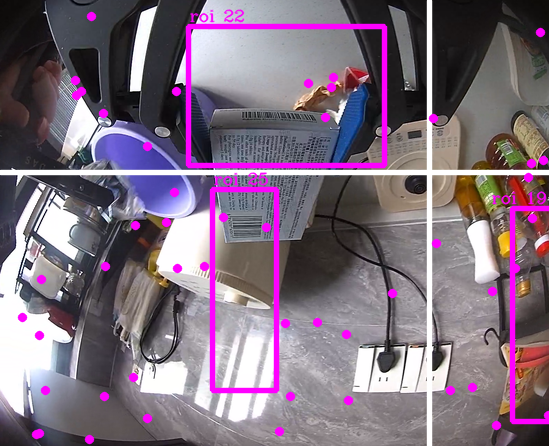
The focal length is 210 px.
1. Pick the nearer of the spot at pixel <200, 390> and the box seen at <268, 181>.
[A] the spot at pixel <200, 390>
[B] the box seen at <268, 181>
B
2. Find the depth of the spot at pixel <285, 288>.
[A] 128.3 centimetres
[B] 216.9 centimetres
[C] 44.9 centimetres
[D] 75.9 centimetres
C
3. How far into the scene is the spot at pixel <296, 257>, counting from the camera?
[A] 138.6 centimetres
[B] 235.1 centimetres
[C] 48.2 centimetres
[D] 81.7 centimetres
C
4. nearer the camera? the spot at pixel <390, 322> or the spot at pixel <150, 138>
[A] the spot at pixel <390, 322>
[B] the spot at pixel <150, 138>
B
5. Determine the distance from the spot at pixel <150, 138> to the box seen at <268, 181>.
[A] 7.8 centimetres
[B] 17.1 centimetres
B
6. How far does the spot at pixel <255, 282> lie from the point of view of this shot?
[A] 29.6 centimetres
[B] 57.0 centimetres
A
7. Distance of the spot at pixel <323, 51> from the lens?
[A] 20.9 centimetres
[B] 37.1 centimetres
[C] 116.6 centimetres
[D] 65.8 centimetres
A
